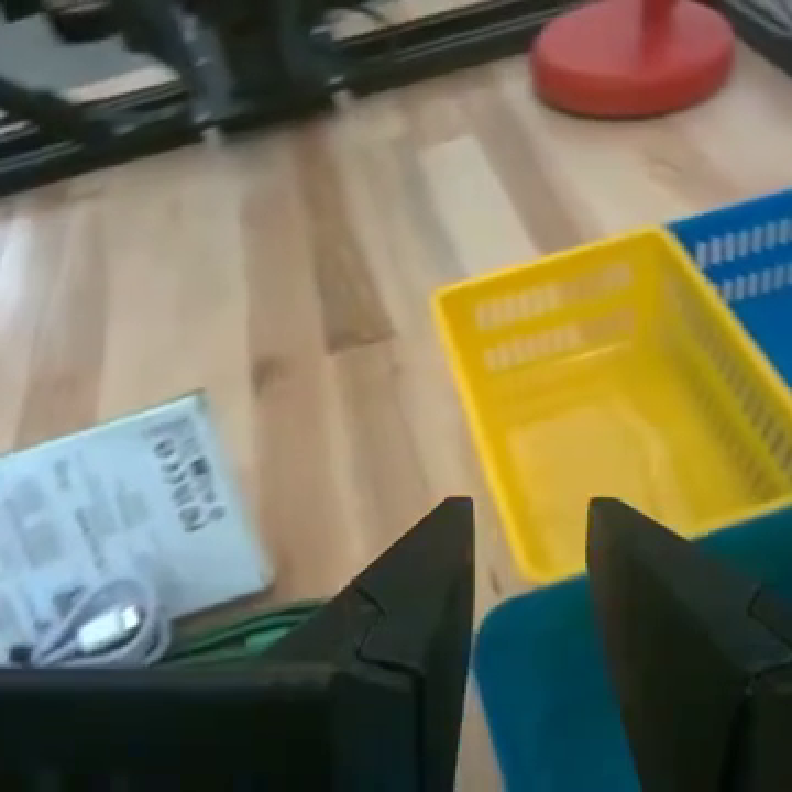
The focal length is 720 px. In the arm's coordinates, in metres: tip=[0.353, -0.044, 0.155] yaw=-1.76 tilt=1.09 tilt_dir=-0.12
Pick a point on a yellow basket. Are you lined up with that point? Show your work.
Yellow basket: at (630, 403)
Going straight down, the gripper lands: below the image
Error right in the image ≈ 0.046 m
Error up in the image ≈ 0.165 m
Image right, in the arm's axes = (cos(yaw), sin(yaw)) = (cos(-1.76), sin(-1.76)) = (-0.188, -0.982)
Image up, in the arm's axes = (-sin(yaw), cos(yaw)) = (0.982, -0.188)
Move = error right × image right + error up × image up = 0.046 × (-0.188, -0.982) + 0.165 × (0.982, -0.188) = (0.153, -0.076) m
Goal = tip + move = (0.353, -0.044) + (0.153, -0.076) = (0.506, -0.120) m
Distance to move = √(0.153² + (-0.076)²) = 0.171 m
Lined up (within 0.02 m)? 0.171 ≥ 0.02, so no
